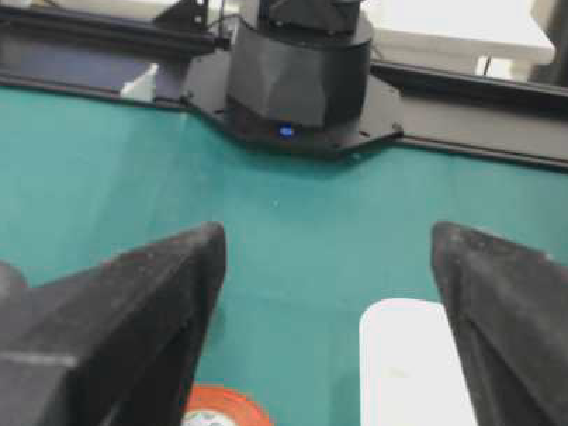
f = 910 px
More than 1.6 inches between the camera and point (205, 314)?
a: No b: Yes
b
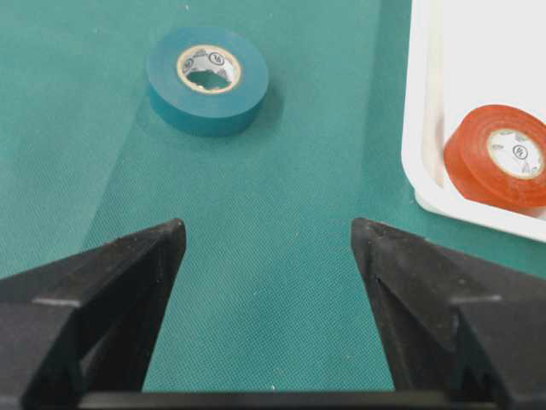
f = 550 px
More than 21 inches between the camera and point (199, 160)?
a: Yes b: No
b
